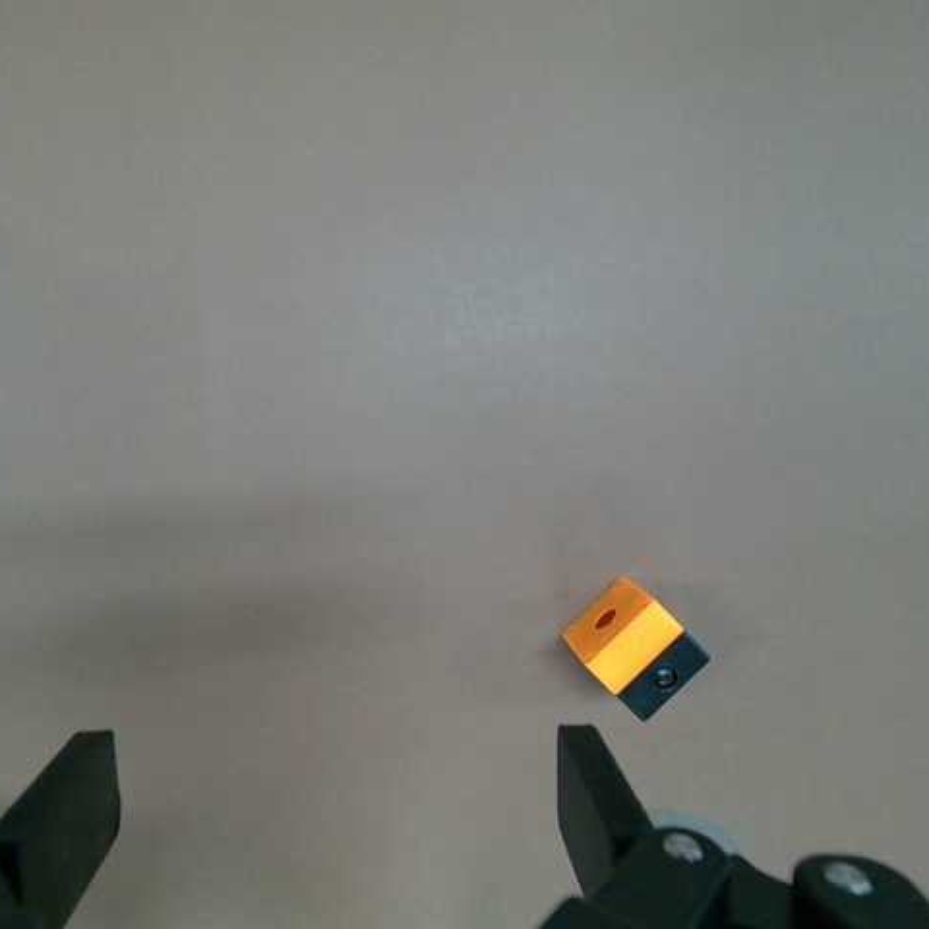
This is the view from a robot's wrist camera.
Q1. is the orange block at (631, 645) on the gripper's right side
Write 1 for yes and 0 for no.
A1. 1

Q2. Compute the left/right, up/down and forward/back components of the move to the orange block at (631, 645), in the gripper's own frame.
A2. right 19.5 cm; down 11.7 cm; forward 37.7 cm

